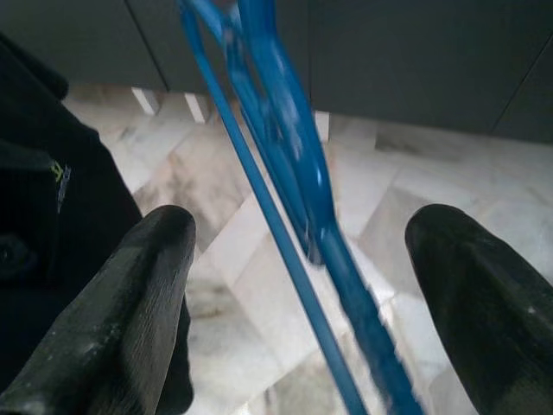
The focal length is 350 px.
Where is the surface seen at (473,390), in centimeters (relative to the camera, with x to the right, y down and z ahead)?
(4.2, 3.8, 7.4)

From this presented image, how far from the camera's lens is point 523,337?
59mm

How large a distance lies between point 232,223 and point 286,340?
1.026 feet

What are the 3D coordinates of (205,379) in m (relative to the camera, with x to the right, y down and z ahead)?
(-0.153, 0.354, 0.729)

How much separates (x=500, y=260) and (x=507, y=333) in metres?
0.015

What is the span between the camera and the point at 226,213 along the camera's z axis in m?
0.904

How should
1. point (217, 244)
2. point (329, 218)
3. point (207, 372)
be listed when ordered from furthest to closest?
point (217, 244) > point (207, 372) > point (329, 218)

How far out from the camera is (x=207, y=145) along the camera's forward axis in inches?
40.02

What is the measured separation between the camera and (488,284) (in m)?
0.067

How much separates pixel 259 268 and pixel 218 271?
0.100 m

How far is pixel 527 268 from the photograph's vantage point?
2.68 inches

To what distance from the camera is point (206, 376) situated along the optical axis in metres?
0.732

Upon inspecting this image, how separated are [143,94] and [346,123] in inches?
24.00

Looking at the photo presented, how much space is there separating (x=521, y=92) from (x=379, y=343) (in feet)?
2.129

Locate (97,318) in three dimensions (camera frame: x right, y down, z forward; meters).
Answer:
(-0.030, 0.018, 0.058)

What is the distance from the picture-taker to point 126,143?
106.5cm

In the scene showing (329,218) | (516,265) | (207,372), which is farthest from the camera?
(207,372)

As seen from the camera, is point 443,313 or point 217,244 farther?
point 217,244

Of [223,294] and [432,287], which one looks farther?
[223,294]

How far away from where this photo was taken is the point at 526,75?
0.535 meters

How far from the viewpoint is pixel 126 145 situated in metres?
1.061

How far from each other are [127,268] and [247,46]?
0.068 m

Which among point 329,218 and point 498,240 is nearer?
point 498,240
